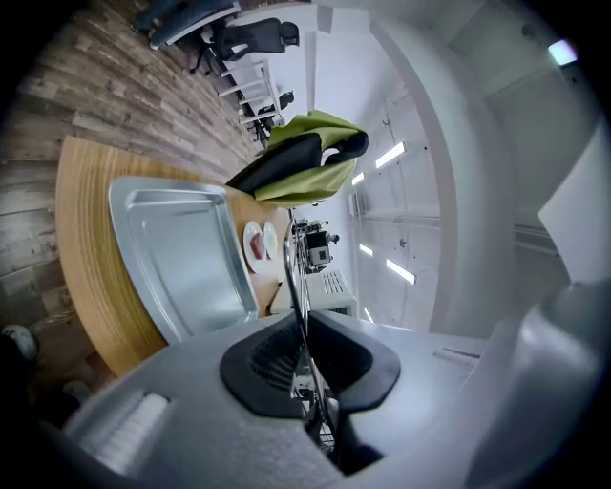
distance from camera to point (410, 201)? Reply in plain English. Depth: 2.84 meters.
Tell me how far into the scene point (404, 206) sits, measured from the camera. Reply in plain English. Looks like 3.14 meters.
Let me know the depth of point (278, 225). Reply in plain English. 0.76 meters or so.
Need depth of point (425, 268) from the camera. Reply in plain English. Looks like 2.72 meters.
